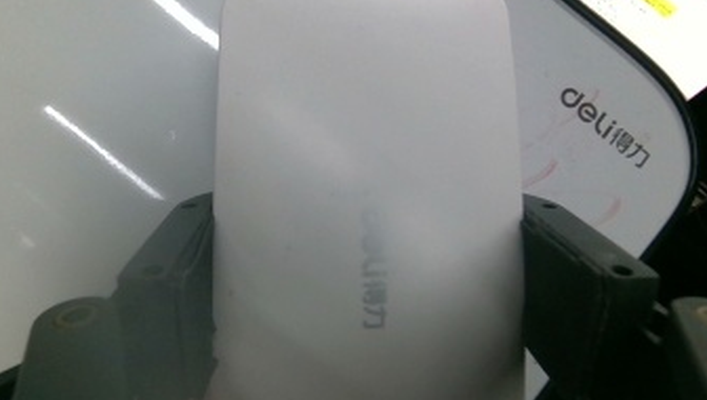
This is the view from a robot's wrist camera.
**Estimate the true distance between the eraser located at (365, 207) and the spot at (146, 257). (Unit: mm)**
38 millimeters

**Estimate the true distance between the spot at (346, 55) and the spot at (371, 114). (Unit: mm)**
12 millimeters

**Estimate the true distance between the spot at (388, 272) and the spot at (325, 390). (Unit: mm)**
24 millimeters

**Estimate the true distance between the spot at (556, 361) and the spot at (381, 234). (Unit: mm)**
37 millimeters

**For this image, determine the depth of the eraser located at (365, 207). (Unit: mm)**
84 millimeters

